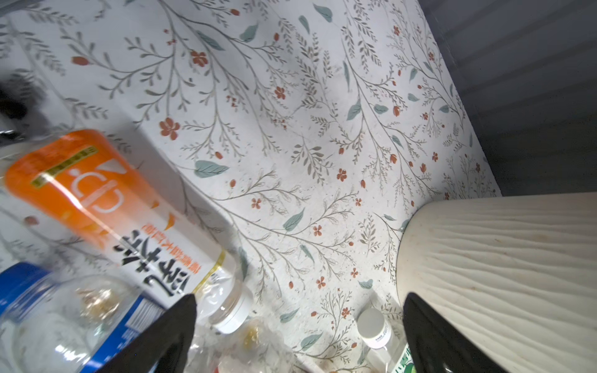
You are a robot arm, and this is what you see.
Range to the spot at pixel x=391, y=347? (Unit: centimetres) 27.0cm
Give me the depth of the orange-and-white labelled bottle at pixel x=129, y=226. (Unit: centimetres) 14.8cm
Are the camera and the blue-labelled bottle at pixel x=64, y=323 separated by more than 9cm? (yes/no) yes
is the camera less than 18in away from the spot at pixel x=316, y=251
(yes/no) yes
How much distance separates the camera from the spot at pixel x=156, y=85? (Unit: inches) 7.8in
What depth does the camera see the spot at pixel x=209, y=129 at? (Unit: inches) 8.6in
